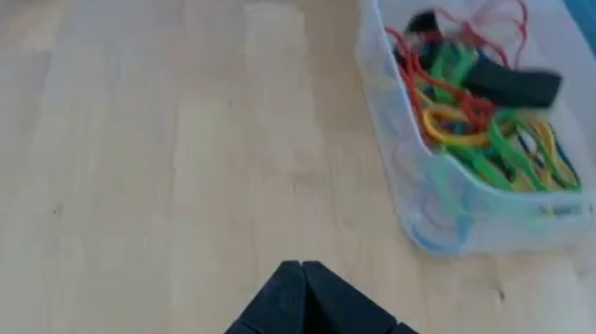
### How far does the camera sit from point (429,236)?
approximately 27.5 cm

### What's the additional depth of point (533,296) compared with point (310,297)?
approximately 18.7 cm

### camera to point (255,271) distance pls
approximately 25.2 cm

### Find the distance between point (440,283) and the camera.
approximately 26.7 cm

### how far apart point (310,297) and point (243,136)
approximately 22.7 cm

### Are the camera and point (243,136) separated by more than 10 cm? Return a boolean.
true

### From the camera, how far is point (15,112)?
approximately 28.6 cm

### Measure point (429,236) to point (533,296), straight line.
approximately 6.6 cm

